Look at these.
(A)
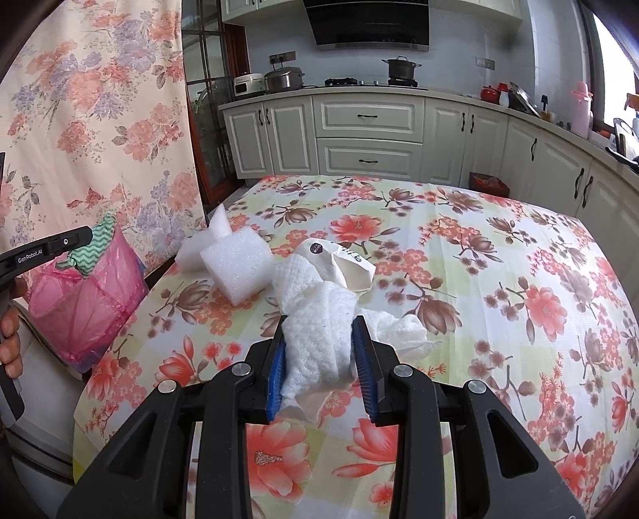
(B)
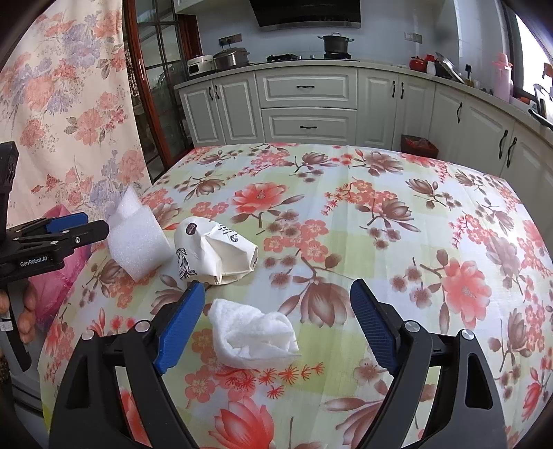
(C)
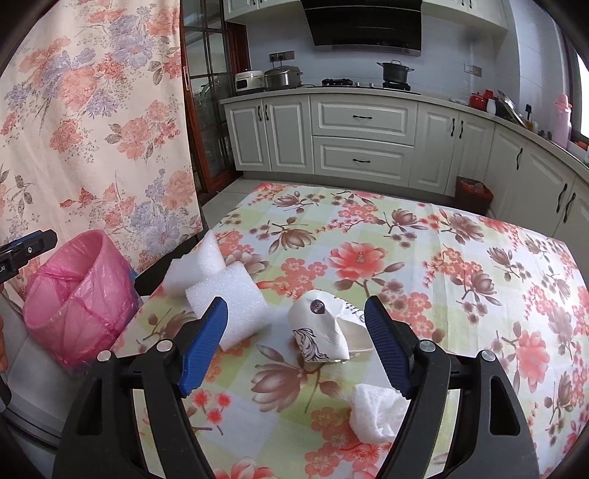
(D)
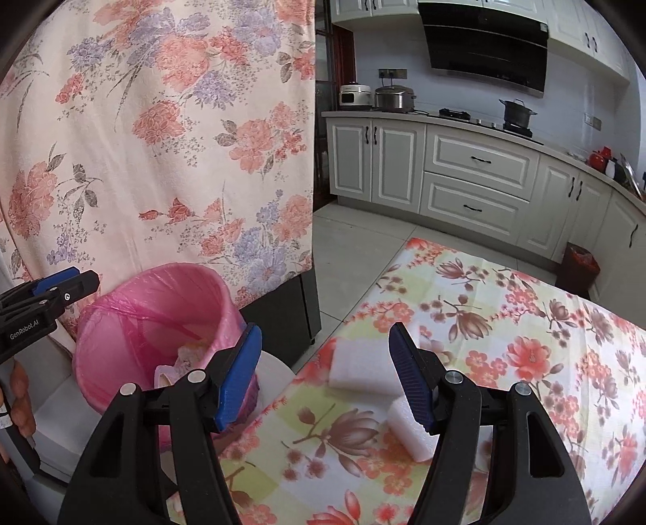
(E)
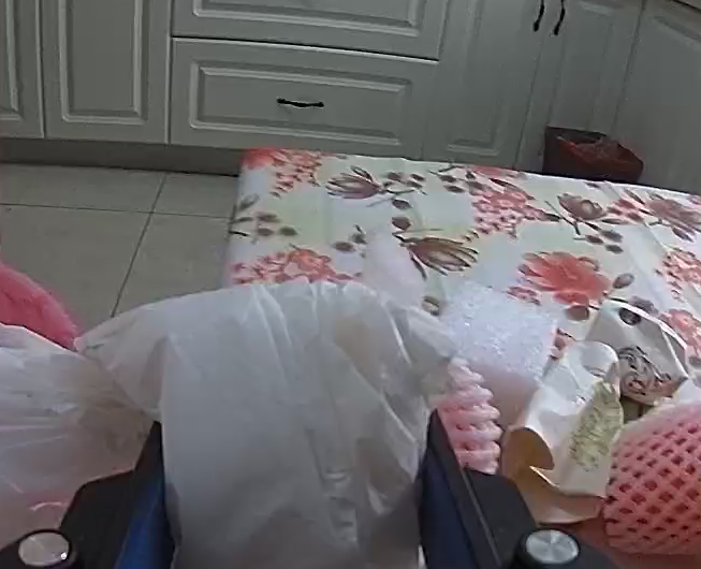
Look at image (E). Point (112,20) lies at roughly 161.1 cm from the camera.
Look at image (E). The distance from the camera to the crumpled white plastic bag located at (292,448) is 10.5 cm.
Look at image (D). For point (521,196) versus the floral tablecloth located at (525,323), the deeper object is point (521,196).
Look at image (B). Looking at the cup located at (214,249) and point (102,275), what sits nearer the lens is the cup located at (214,249).
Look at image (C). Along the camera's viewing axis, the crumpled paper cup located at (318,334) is 17.9 cm out.
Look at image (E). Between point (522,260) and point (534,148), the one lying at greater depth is point (534,148).
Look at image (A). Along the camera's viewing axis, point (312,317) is 10.2 cm out.
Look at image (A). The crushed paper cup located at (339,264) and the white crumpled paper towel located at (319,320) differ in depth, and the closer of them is the white crumpled paper towel.
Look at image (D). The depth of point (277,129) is 46.8 cm.
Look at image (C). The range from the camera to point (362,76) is 148.4 cm.
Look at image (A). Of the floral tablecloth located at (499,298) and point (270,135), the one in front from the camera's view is the floral tablecloth located at (499,298).
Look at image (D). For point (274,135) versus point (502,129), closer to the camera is point (274,135).
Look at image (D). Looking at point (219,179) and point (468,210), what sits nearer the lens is point (219,179).
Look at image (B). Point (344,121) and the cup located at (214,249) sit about 153.7 cm from each other.
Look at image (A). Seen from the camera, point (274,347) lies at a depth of 9.0 cm.
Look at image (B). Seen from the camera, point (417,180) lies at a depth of 29.3 cm.
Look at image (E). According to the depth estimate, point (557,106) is 185.1 cm from the camera.
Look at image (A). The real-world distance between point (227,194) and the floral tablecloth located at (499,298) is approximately 217.9 cm.
